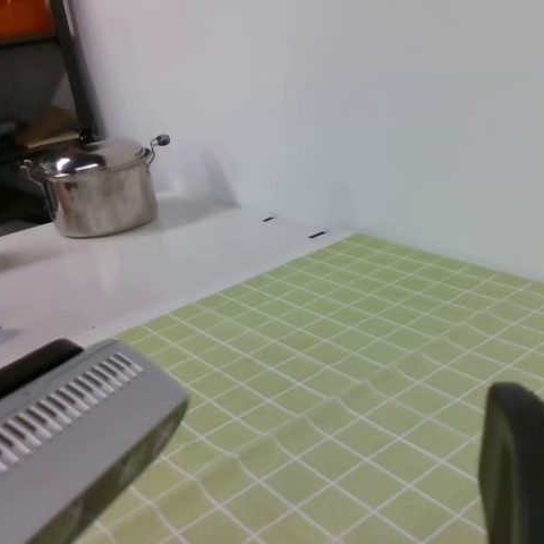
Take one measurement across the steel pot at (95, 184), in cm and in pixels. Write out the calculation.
True size: about 17.5 cm
Edges: (95, 142), (101, 236)
Size in the image = sqrt((101 - 95)^2 + (236 - 142)^2) = 94 px
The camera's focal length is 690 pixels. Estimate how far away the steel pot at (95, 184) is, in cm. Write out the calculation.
Distance = focal length * true size / size in the image = 690 * 17.5 / 94 = 128.5 cm
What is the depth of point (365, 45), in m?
0.968
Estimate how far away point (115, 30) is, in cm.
151.8
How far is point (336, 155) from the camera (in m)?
1.098
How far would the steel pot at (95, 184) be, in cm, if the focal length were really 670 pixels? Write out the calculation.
Distance = focal length * true size / size in the image = 670 * 17.5 / 94 = 124.7 cm
